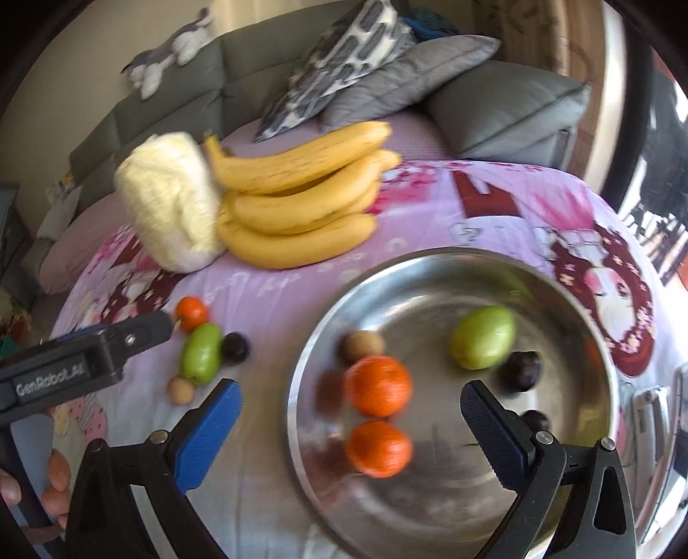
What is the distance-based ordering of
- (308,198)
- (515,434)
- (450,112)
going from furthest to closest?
(450,112), (308,198), (515,434)

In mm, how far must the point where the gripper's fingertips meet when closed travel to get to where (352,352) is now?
54

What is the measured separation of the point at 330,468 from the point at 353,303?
118 millimetres

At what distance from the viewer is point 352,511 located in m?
0.126

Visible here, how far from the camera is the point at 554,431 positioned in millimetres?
131

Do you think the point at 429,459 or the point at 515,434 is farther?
the point at 429,459

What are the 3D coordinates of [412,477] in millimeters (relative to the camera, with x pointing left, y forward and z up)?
(-41, 142, -114)

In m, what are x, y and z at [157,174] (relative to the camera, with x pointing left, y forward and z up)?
(0.172, 0.170, 0.116)

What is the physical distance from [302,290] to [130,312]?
0.264 m

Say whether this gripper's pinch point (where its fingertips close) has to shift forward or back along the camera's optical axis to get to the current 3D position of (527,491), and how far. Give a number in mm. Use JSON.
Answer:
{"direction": "back", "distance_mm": 87}

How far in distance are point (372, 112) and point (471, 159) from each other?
0.741 feet

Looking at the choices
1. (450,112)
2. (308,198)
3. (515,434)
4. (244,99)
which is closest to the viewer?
(515,434)

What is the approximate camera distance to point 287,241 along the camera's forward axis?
0.251m

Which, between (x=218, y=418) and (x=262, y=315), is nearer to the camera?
(x=218, y=418)

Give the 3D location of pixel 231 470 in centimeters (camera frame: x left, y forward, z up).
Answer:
(8.8, 15.6, -12.6)

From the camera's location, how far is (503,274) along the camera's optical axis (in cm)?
18.8

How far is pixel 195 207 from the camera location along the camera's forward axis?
7.99 inches

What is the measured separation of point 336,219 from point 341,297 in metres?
0.103

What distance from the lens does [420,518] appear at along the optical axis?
12.4 centimetres

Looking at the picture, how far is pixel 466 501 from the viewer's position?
124 mm

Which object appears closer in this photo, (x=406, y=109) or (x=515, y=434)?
(x=515, y=434)

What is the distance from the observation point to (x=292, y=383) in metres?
0.160

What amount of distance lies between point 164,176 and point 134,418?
0.791 ft

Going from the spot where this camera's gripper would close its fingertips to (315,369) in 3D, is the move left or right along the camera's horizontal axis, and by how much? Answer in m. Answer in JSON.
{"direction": "left", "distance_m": 0.024}

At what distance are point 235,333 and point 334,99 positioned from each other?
50.4 cm

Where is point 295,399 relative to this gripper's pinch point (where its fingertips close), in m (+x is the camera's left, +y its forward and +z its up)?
(0.035, 0.028, -0.024)

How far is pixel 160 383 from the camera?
20.9 cm
